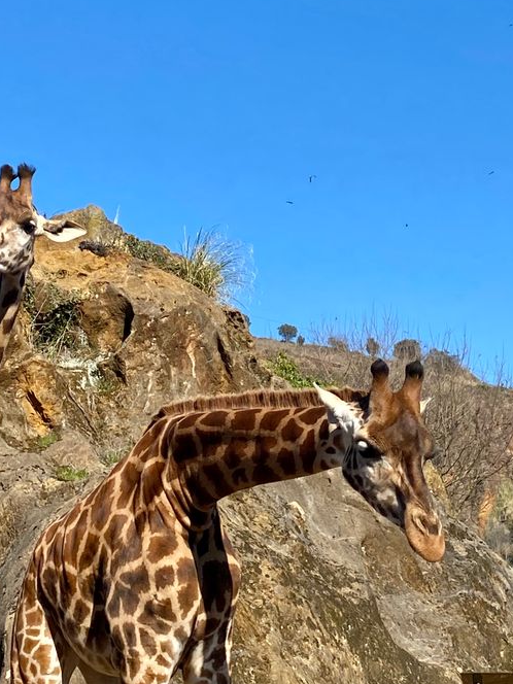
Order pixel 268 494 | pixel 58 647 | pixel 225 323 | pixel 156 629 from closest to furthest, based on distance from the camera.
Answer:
pixel 156 629, pixel 58 647, pixel 268 494, pixel 225 323

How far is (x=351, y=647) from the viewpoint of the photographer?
10.7m

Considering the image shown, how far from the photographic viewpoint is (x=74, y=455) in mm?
12889

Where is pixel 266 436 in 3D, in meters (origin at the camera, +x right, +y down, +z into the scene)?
(0.05, 0.48, 6.25)

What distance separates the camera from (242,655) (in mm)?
9752

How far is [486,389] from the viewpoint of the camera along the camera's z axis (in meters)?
33.0

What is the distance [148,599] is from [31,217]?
235cm

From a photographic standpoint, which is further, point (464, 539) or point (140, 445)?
point (464, 539)

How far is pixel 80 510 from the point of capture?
290 inches

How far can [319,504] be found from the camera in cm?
1295

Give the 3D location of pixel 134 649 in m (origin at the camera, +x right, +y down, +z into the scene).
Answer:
(-0.62, 1.55, 6.26)

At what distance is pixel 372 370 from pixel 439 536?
84 centimetres

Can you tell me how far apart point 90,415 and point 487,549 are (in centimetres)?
491

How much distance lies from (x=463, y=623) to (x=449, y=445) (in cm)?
1593

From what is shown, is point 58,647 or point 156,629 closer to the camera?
point 156,629

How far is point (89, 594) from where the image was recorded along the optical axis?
22.7 feet

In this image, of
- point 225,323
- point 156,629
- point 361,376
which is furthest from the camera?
point 361,376

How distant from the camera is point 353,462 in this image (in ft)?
19.1

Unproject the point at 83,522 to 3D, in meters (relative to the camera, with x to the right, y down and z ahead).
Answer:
(-1.01, 1.05, 7.18)

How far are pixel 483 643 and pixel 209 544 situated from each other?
6.57 metres

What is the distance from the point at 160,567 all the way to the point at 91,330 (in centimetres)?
958

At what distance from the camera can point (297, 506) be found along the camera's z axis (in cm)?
1243

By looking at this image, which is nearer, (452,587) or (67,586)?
(67,586)
